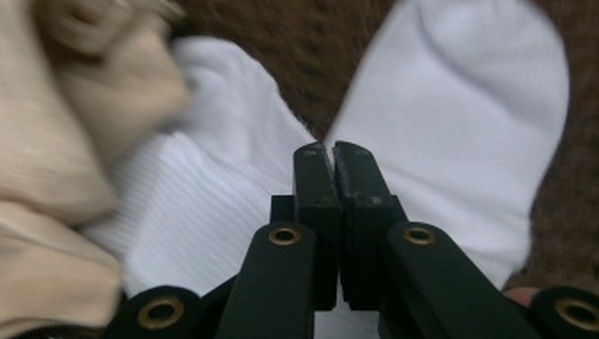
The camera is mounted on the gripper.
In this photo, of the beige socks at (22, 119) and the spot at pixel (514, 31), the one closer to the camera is the beige socks at (22, 119).
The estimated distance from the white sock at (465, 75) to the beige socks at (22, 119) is 17.4 cm.
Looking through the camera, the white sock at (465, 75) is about 16.2 cm away.
